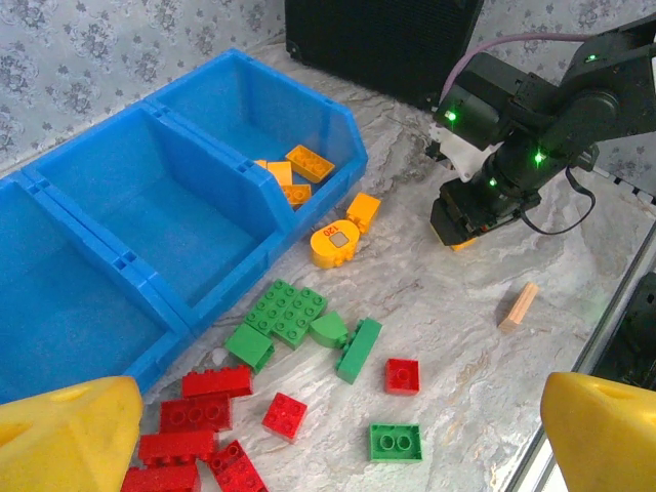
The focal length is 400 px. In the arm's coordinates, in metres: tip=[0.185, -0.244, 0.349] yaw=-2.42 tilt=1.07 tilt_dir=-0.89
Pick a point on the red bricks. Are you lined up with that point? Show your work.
Red bricks: pixel (195, 425)
Going straight down, the gripper lands: below the picture
Offset right in the picture: about -0.111 m
Offset up in the picture: about 0.057 m
Picture right, in the arm's axes = (cos(yaw), sin(yaw)) = (cos(-2.42), sin(-2.42)) = (-0.751, -0.661)
Picture up, in the arm's axes = (-sin(yaw), cos(yaw)) = (0.661, -0.751)
Move = offset right * picture right + offset up * picture up = -0.111 * (-0.751, -0.661) + 0.057 * (0.661, -0.751) = (0.121, 0.031) m
New position = tip + move = (0.185, -0.244) + (0.121, 0.031) = (0.306, -0.213) m
Length of the move = sqrt(0.121^2 + 0.031^2) = 0.125 m
Lined up (within 0.02 m)? 0.125 >= 0.02, so no
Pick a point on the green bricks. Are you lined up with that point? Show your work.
Green bricks: pixel (291, 308)
Going straight down, the gripper lands: below the picture
Offset right in the picture: about -0.030 m
Offset up in the picture: about 0.179 m
Picture right, in the arm's axes = (cos(yaw), sin(yaw)) = (cos(-2.42), sin(-2.42)) = (-0.751, -0.661)
Picture up, in the arm's axes = (-sin(yaw), cos(yaw)) = (0.661, -0.751)
Move = offset right * picture right + offset up * picture up = -0.030 * (-0.751, -0.661) + 0.179 * (0.661, -0.751) = (0.141, -0.115) m
New position = tip + move = (0.185, -0.244) + (0.141, -0.115) = (0.326, -0.359) m
Length of the move = sqrt(0.141^2 + (-0.115)^2) = 0.182 m
Lined up (within 0.02 m)? 0.182 >= 0.02, so no
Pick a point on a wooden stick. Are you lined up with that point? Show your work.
Wooden stick: pixel (518, 306)
Going straight down, the gripper lands: below the picture
Offset right in the picture: about 0.224 m
Offset up in the picture: about 0.184 m
Picture right, in the arm's axes = (cos(yaw), sin(yaw)) = (cos(-2.42), sin(-2.42)) = (-0.751, -0.661)
Picture up, in the arm's axes = (-sin(yaw), cos(yaw)) = (0.661, -0.751)
Move = offset right * picture right + offset up * picture up = 0.224 * (-0.751, -0.661) + 0.184 * (0.661, -0.751) = (-0.047, -0.286) m
New position = tip + move = (0.185, -0.244) + (-0.047, -0.286) = (0.138, -0.530) m
Length of the move = sqrt((-0.047)^2 + (-0.286)^2) = 0.290 m
Lined up (within 0.02 m)? 0.290 >= 0.02, so no
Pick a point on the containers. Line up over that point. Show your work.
Containers: pixel (133, 267)
Going straight down, the gripper lands: below the picture
Offset right in the picture: about -0.167 m
Offset up in the picture: about 0.169 m
Picture right, in the arm's axes = (cos(yaw), sin(yaw)) = (cos(-2.42), sin(-2.42)) = (-0.751, -0.661)
Picture up, in the arm's axes = (-sin(yaw), cos(yaw)) = (0.661, -0.751)
Move = offset right * picture right + offset up * picture up = -0.167 * (-0.751, -0.661) + 0.169 * (0.661, -0.751) = (0.237, -0.017) m
New position = tip + move = (0.185, -0.244) + (0.237, -0.017) = (0.422, -0.261) m
Length of the move = sqrt(0.237^2 + (-0.017)^2) = 0.238 m
Already lined up (within 0.02 m)? 0.238 >= 0.02, so no
